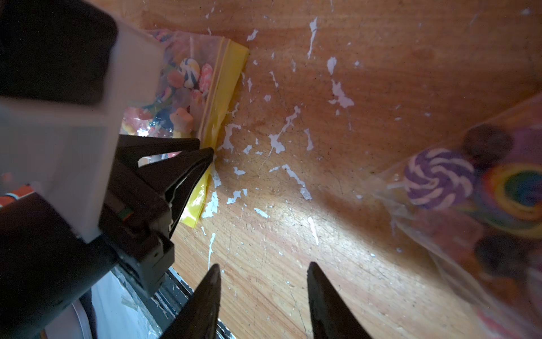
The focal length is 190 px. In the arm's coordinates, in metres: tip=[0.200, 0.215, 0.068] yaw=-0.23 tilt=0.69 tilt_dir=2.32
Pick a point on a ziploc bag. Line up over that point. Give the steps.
Ziploc bag: pixel (460, 195)
Spot straight below the gripper: (309, 231)
Error right in the picture: about 0.074 m
Error up in the picture: about 0.040 m
Picture right, in the arm's axes = (cos(yaw), sin(yaw)) = (cos(-0.23), sin(-0.23)) = (0.974, -0.228)
Picture up, in the arm's axes = (-sin(yaw), cos(yaw)) = (0.228, 0.974)
Move = error right * picture right + error up * picture up = 0.074 * (0.974, -0.228) + 0.040 * (0.228, 0.974) = (0.081, 0.022) m
Target = tip + move = (0.200, 0.215) + (0.081, 0.022) = (0.281, 0.237) m
Length of the move = sqrt(0.081^2 + 0.022^2) = 0.084 m
Lined up before the move (within 0.02 m)? 0.084 >= 0.02, so no
